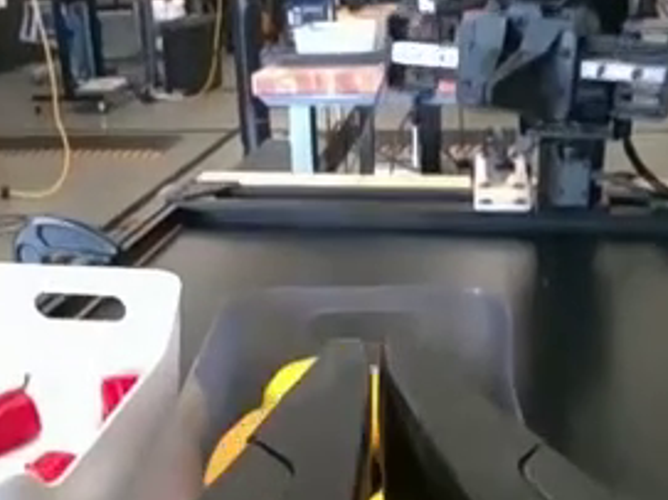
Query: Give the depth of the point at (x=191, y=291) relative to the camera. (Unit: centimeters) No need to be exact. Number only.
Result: 61
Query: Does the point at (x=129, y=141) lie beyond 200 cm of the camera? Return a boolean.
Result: True
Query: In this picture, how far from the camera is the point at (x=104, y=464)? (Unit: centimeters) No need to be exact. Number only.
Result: 34
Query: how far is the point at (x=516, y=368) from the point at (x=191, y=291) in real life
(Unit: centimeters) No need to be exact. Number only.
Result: 26
